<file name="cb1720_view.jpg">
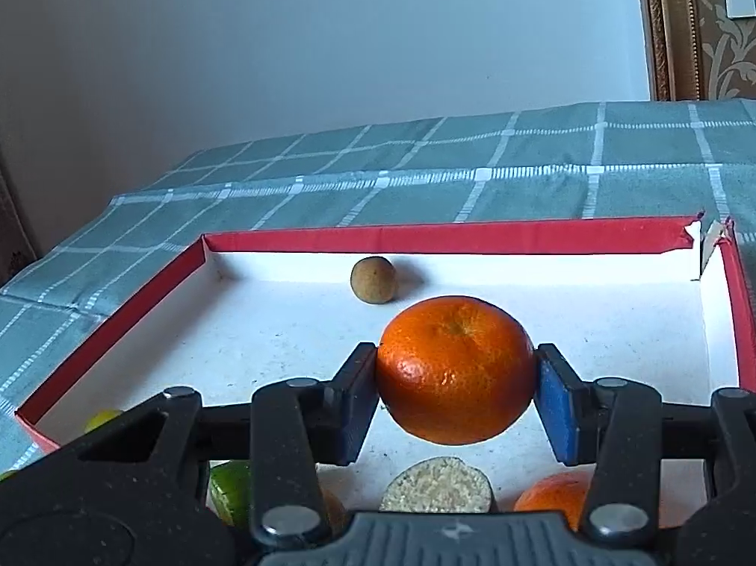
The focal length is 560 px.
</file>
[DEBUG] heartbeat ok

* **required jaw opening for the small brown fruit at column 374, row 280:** 26 millimeters.
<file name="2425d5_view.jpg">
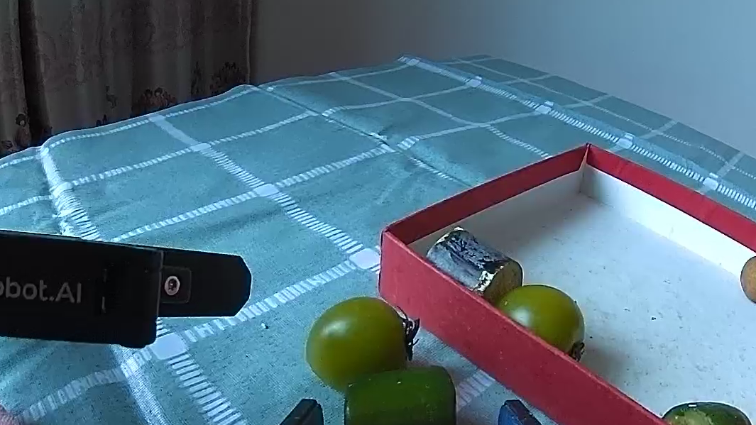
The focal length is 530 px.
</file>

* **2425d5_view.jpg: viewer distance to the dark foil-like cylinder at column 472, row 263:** 198 millimeters.
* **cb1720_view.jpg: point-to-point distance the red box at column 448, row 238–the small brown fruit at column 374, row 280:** 45 millimeters.
